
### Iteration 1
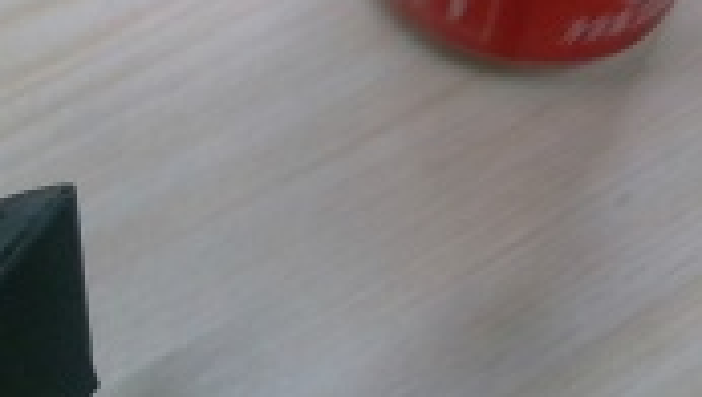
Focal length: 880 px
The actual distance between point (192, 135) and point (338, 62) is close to 0.03m.

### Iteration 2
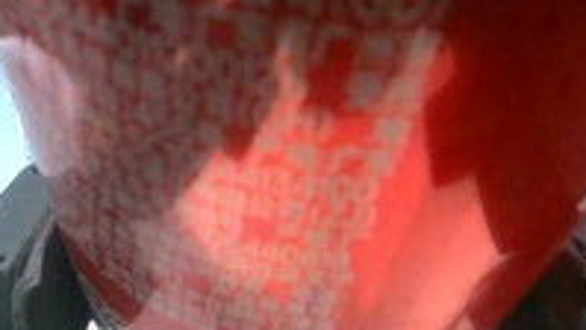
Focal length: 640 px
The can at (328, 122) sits 0.04m from the camera.

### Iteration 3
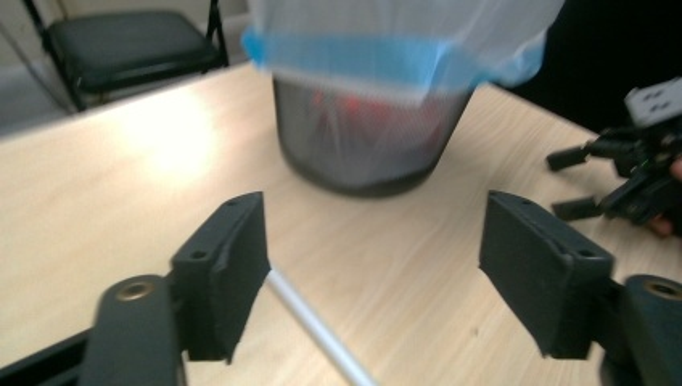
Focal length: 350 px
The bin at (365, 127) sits 0.30m from the camera.
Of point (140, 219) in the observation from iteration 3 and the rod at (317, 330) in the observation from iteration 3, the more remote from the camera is point (140, 219) in the observation from iteration 3.

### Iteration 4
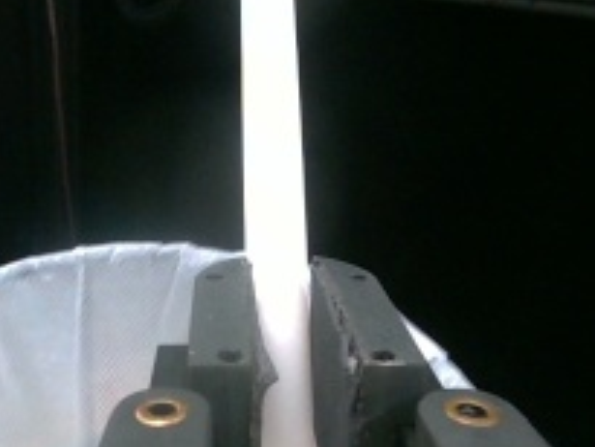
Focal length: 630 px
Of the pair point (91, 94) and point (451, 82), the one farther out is point (91, 94).
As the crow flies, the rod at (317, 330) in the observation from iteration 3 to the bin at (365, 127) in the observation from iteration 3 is 0.17m.
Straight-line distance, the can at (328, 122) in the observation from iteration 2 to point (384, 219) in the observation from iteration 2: 0.01m.
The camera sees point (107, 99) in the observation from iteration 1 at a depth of 0.15m.
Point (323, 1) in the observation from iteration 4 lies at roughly 1.18m from the camera.
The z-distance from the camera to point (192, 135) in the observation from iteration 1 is 0.14m.
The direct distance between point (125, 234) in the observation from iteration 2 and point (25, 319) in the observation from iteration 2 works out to 0.02m.
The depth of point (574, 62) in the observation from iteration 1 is 0.15m.
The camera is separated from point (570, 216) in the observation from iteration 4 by 1.11m.
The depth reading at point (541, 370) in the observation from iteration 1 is 0.13m.
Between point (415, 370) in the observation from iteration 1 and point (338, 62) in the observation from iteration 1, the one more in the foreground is point (415, 370) in the observation from iteration 1.
